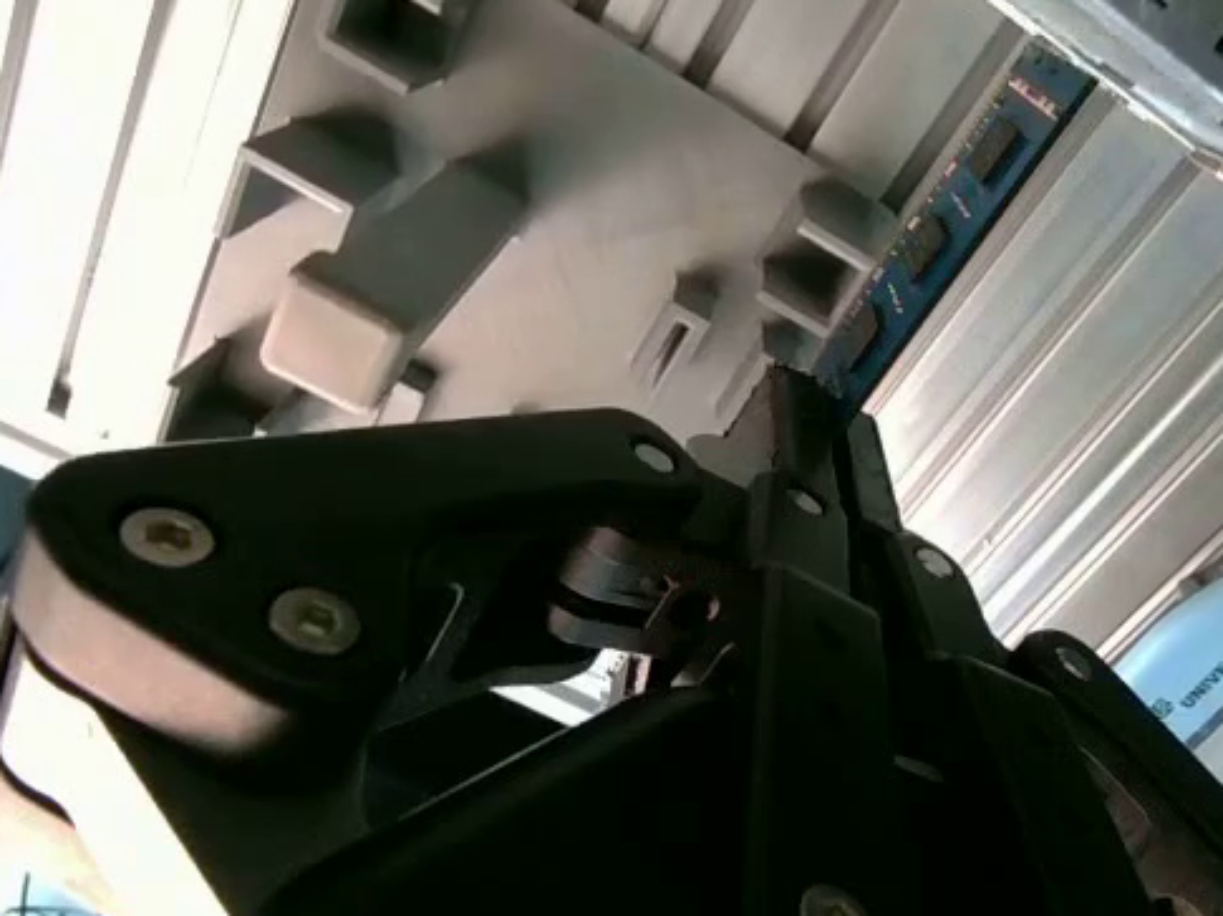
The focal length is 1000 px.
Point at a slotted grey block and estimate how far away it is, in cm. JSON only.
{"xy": [356, 311], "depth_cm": 22.2}
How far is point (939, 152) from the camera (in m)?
0.34
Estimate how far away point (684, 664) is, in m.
0.11
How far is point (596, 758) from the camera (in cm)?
7.9
